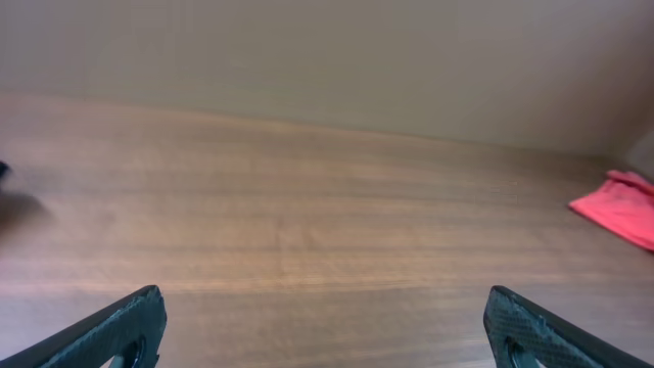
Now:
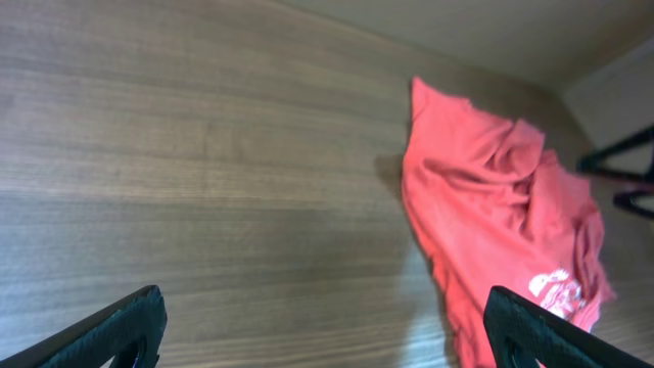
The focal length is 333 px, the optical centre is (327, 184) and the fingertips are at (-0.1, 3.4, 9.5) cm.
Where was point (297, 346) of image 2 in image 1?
out of view
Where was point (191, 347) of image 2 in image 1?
out of view
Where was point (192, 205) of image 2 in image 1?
[270, 293]
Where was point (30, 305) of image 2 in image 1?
out of view
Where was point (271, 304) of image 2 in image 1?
out of view
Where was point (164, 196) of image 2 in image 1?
[241, 286]
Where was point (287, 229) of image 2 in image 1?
[373, 311]
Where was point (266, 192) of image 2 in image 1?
[343, 275]
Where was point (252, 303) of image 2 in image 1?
out of view
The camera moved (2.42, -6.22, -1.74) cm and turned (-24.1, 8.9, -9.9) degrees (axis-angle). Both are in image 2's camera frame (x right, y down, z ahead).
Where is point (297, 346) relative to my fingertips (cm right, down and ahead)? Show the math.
Same point in image 1: out of view, so can't triangulate
Estimated depth ≈ 28.4 cm
Right of the camera = (x − centre x) × depth ÷ focal length = (297 − 327) × 28.4 ÷ 333 = -2.6 cm
Down from the camera = (y − centre y) × depth ÷ focal length = (346 − 184) × 28.4 ÷ 333 = 13.8 cm
From the fingertips = (right, down, depth) − fingertips = (-2.6, 13.8, 28.4) − (-0.1, 3.4, 9.5) = (-2.5, 10.4, 18.9) cm
Would closing now pinch that exact spot? no
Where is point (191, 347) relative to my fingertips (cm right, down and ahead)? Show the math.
Same point in image 1: out of view, so can't triangulate
Estimated depth ≈ 25.1 cm
Right of the camera = (x − centre x) × depth ÷ focal length = (191 − 327) × 25.1 ÷ 333 = -10.3 cm
Down from the camera = (y − centre y) × depth ÷ focal length = (347 − 184) × 25.1 ÷ 333 = 12.3 cm
From the fingertips = (right, down, depth) − fingertips = (-10.3, 12.3, 25.1) − (-0.1, 3.4, 9.5) = (-10.2, 8.9, 15.6) cm
Would closing now pinch that exact spot? no
